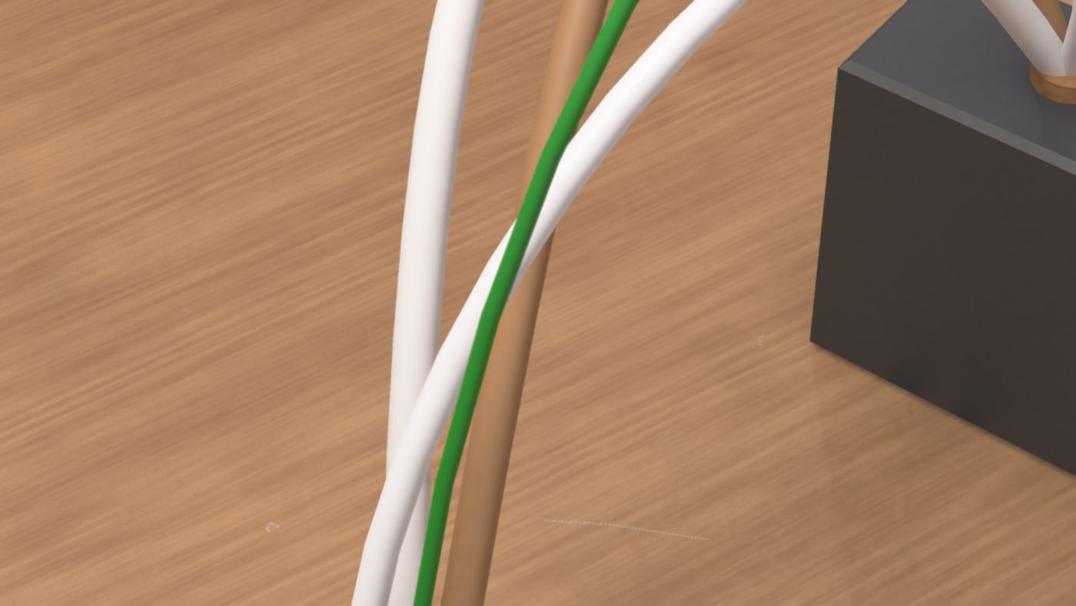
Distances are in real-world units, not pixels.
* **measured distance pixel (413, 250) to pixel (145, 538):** 19.5 cm.
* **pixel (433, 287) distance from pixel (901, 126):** 18.3 cm.
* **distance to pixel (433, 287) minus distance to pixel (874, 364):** -20.0 cm.
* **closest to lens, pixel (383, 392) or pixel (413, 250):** Pixel (413, 250).
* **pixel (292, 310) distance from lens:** 71.5 cm.
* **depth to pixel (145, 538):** 65.8 cm.
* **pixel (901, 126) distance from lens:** 63.5 cm.
